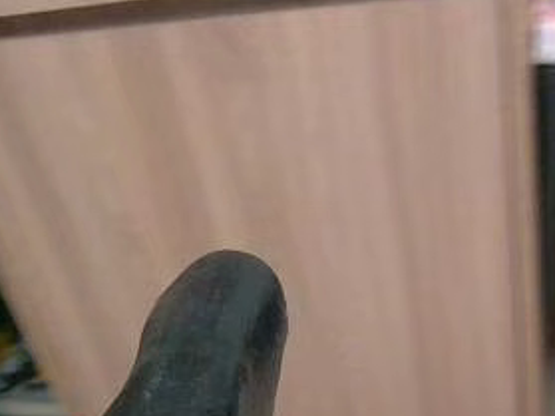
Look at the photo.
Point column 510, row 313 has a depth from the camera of 778 mm.
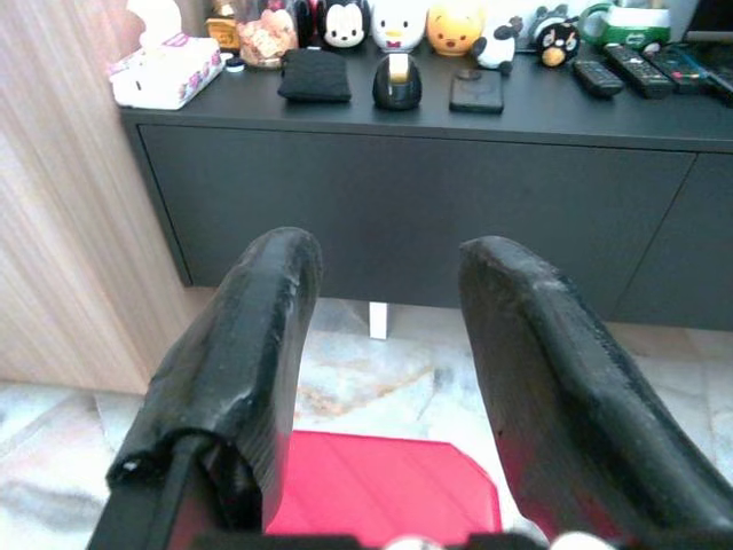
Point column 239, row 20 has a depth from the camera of 799 mm.
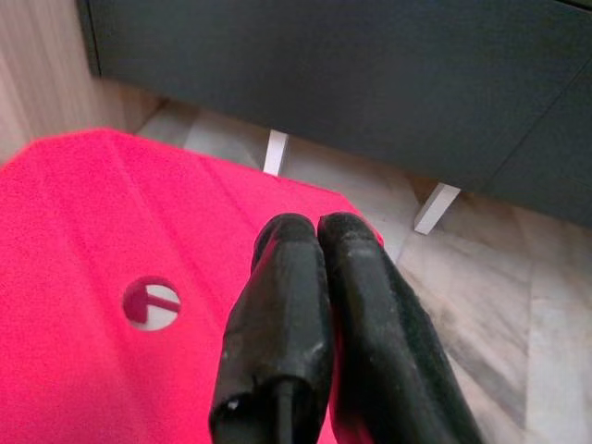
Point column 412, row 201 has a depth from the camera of 1028 mm.
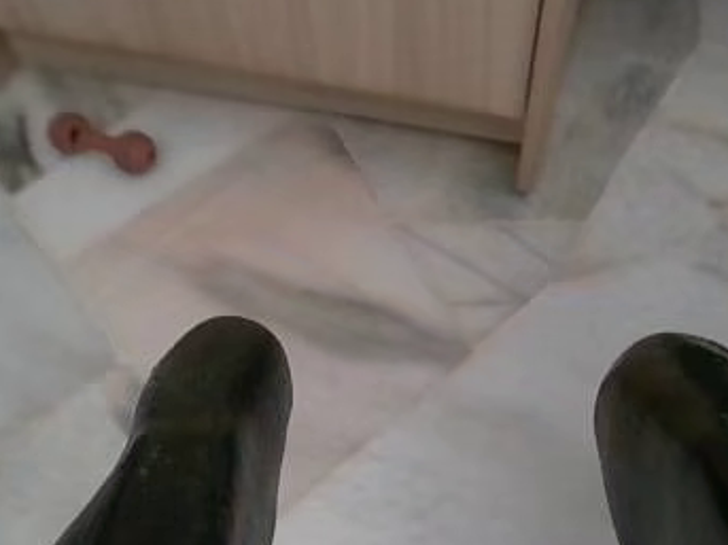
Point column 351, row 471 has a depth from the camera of 664 mm.
